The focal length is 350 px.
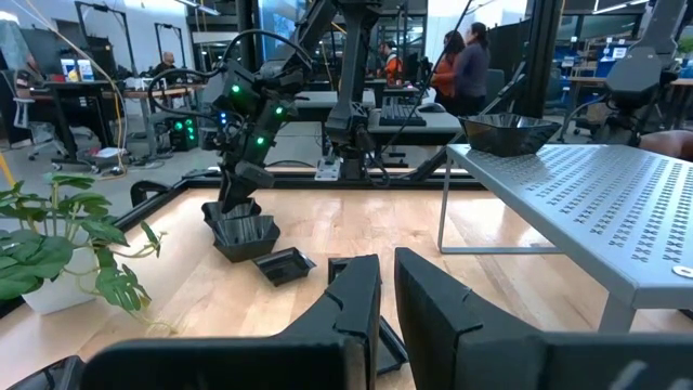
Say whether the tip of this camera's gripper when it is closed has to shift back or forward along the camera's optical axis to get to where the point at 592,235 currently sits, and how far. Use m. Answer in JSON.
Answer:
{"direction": "forward", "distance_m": 0.107}

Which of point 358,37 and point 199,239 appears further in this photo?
point 358,37

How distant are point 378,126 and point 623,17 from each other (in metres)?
5.208

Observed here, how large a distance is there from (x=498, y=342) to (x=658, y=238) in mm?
236

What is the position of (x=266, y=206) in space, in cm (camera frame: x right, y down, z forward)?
(-16.3, 1.5, 69.2)

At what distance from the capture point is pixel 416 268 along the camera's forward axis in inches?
3.46

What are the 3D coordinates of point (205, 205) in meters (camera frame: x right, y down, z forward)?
(-0.218, 0.010, 0.528)

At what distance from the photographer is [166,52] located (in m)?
4.395

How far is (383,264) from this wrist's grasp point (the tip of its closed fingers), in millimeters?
374

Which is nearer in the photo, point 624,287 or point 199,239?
point 624,287

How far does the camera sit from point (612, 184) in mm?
305

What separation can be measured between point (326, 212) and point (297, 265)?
0.215 m

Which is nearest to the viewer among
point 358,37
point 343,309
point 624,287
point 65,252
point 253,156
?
point 343,309

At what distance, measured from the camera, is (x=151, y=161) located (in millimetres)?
4435

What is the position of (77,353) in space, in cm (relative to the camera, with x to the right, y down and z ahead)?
(-25.4, 14.5, 32.4)

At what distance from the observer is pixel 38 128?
427.6 cm

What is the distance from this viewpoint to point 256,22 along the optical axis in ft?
3.716

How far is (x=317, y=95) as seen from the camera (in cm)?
131.2

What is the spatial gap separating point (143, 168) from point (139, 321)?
4.429 meters

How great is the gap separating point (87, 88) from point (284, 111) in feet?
15.663

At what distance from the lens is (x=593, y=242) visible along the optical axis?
20.9 centimetres

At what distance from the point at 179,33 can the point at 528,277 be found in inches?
201.70

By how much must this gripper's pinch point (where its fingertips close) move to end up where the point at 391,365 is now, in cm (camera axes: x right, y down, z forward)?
(2.5, 12.0, 18.2)

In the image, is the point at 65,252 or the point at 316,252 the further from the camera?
the point at 316,252

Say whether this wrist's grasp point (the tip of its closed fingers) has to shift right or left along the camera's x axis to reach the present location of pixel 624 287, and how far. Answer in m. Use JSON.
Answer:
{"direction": "right", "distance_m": 0.129}

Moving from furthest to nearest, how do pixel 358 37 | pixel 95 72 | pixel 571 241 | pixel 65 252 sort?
pixel 95 72 > pixel 358 37 > pixel 65 252 > pixel 571 241

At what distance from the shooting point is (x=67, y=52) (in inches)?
154.42
